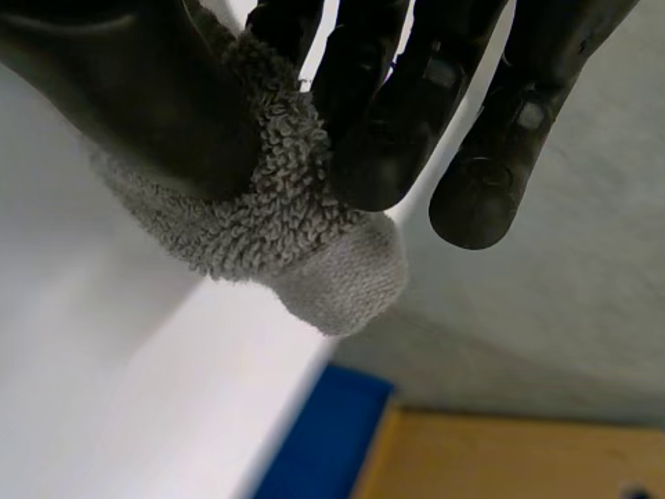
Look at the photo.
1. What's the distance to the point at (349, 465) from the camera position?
roughly 107.6 centimetres
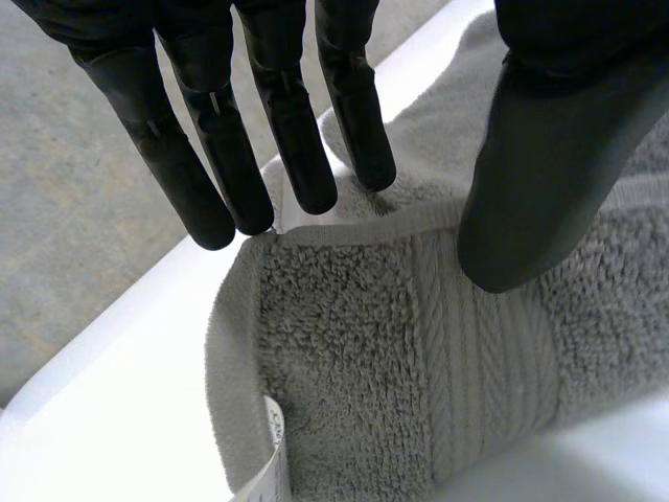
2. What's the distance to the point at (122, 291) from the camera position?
roughly 59.5 centimetres
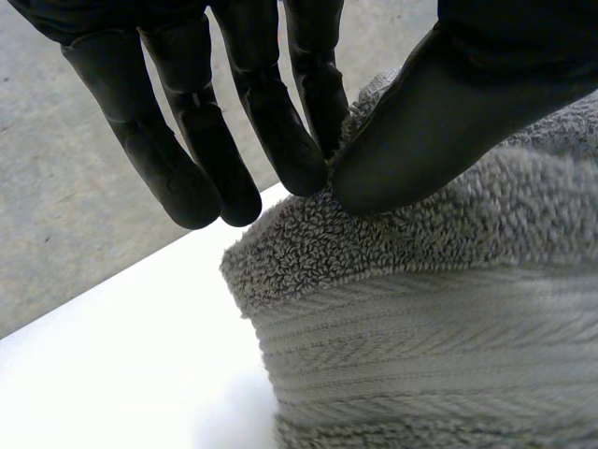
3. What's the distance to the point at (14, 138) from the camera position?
roughly 51.7 centimetres
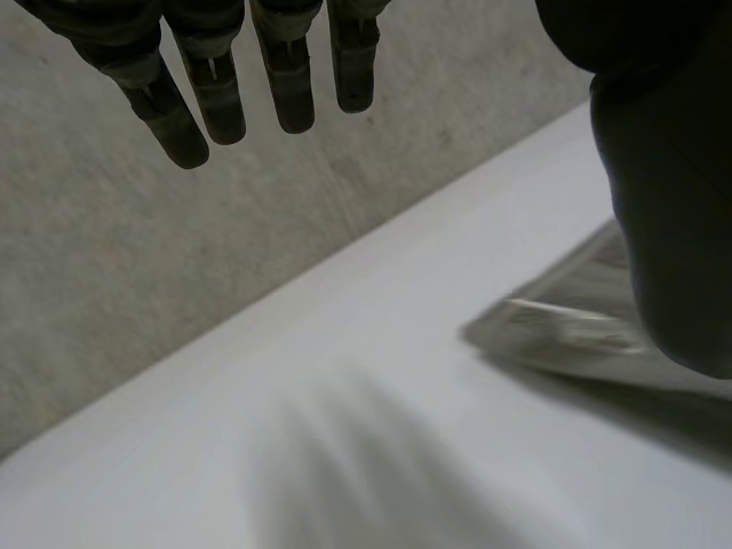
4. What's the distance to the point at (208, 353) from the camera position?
roughly 55.5 centimetres
